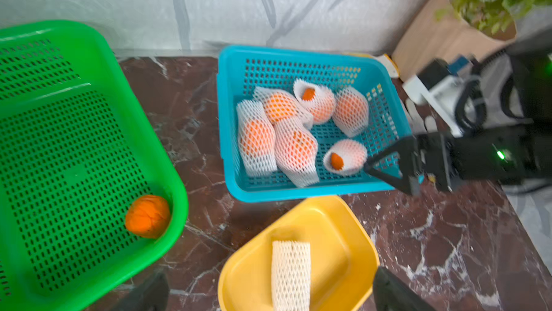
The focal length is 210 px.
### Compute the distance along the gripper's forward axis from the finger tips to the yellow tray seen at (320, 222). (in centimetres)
24.6

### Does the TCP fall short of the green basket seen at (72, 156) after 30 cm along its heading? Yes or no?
No

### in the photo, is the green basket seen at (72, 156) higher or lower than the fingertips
Higher

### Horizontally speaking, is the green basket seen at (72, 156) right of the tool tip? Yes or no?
No

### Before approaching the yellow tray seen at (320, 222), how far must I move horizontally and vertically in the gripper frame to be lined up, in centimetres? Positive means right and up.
[10.0, -19.0]

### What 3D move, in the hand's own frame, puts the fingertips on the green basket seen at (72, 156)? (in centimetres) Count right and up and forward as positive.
[-32.5, -5.6, 24.4]

